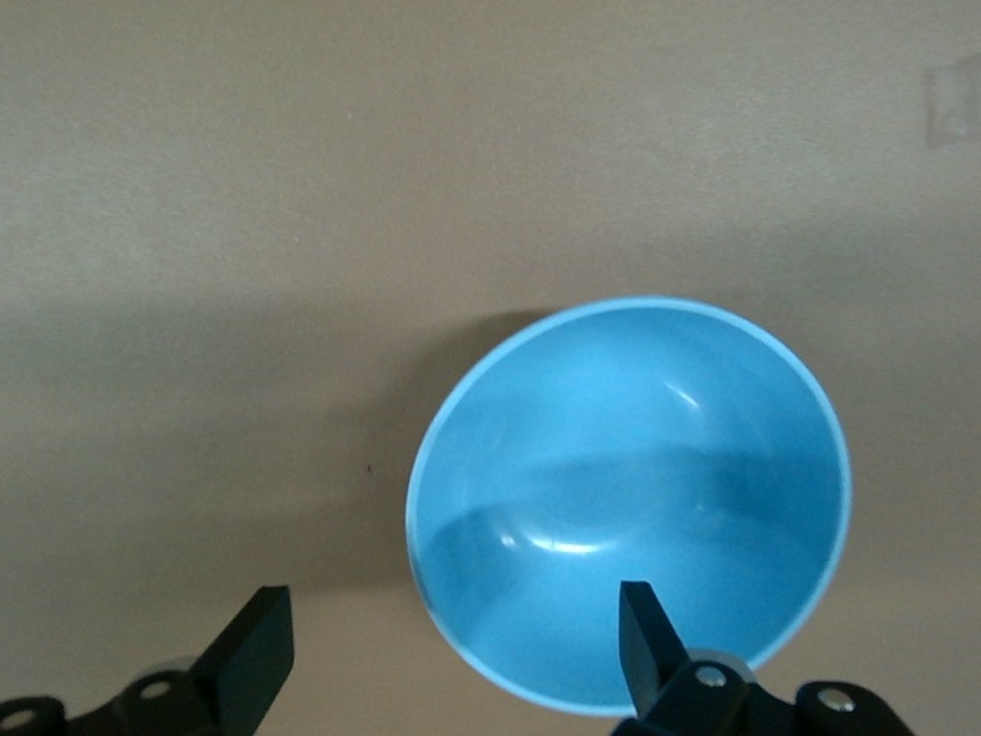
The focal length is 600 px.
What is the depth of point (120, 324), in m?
0.208
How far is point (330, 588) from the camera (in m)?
0.234
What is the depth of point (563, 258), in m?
0.213
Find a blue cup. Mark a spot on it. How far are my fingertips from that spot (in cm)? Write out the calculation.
Where the fingertips would meet: at (458, 599), depth ≈ 16.4 cm
Blue cup: at (641, 437), depth ≈ 22.1 cm
Ahead = object depth - fingertip depth = 22.1 - 16.4 = 5.7 cm
Right of the fingertips ≈ 6.5 cm
Down from the fingertips ≈ -3.9 cm
Straight-line distance = √(ahead² + right² + down²) = √(5.7² + 6.5² + (-3.9)²) = 9.5 cm
